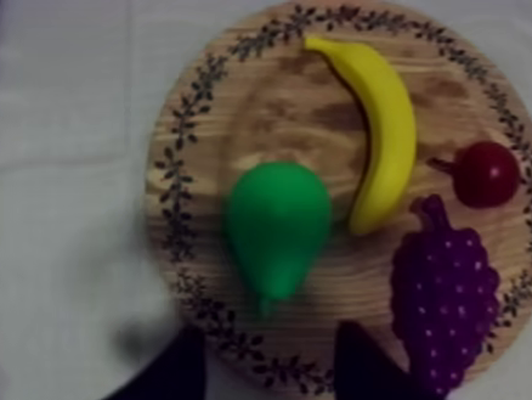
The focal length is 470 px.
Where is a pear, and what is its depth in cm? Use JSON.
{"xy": [279, 206], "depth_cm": 26.2}
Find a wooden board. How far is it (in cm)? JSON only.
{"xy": [260, 108], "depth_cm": 31.8}
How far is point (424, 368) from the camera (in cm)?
27.3
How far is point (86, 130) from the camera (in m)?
0.302
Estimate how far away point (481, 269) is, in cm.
27.0
